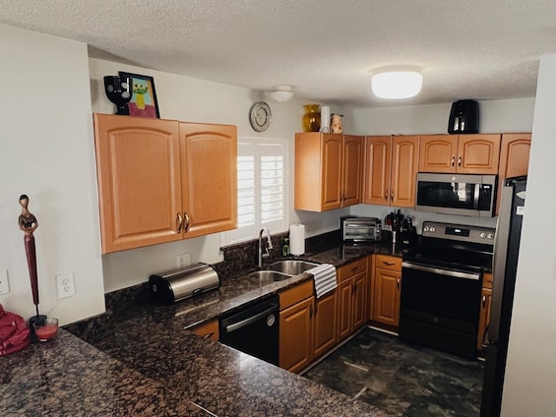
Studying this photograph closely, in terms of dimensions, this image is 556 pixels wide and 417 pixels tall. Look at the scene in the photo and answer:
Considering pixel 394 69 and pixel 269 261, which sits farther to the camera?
pixel 269 261

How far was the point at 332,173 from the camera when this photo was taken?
381 centimetres

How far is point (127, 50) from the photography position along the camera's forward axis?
6.77ft

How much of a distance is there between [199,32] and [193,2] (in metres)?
0.35

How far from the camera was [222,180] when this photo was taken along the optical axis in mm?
2546

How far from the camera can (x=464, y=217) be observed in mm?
3970

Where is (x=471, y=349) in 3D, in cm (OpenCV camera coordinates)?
(173, 126, 342)

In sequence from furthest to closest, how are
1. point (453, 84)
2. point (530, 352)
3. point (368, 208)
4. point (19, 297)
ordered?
point (368, 208)
point (453, 84)
point (530, 352)
point (19, 297)

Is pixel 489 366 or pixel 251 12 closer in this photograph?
pixel 251 12

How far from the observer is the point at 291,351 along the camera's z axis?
119 inches

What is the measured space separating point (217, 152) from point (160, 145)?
417mm

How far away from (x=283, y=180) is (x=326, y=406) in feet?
8.36

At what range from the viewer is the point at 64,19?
1.61 m

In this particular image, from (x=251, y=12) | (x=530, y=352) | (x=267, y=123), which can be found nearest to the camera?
(x=251, y=12)

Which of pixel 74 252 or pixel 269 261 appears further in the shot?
pixel 269 261

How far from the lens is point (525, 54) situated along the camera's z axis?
1968 mm

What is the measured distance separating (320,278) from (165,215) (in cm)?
150

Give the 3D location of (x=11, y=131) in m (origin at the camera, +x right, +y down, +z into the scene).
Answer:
(-1.14, -0.33, 1.75)

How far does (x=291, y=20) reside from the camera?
5.06 feet

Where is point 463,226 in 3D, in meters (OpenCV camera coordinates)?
(1.85, 0.18, 3.87)

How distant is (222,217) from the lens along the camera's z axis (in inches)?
101

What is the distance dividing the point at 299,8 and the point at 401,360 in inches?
122

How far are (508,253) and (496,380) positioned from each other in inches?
32.7
